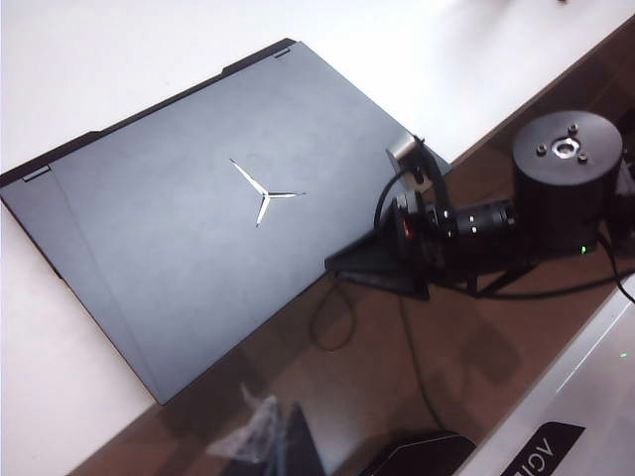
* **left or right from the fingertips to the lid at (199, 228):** left
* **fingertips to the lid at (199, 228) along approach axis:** 29.6 centimeters
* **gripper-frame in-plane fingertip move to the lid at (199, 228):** 10.8 centimeters to the left, then 11.0 centimeters down
